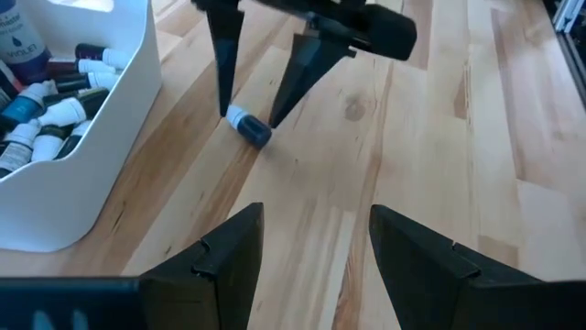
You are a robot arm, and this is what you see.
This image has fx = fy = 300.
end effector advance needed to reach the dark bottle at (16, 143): 9.9 centimeters
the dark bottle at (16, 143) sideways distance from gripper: Left by 20.3 centimeters
